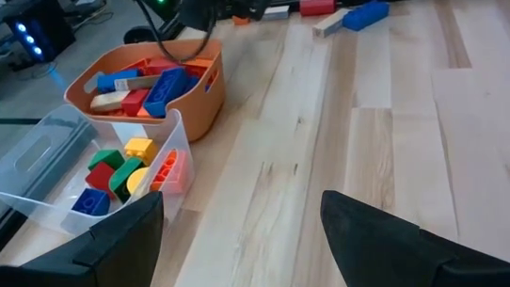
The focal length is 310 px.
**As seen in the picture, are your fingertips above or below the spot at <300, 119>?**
below

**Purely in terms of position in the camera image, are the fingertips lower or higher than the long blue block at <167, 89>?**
lower

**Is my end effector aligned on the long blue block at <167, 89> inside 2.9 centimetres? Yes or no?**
no

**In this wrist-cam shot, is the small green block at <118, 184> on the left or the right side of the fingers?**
left

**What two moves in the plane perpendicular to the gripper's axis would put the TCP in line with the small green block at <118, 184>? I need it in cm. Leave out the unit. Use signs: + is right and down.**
[-11.4, 9.0]

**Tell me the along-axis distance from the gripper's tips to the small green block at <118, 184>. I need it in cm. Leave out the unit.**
20.1

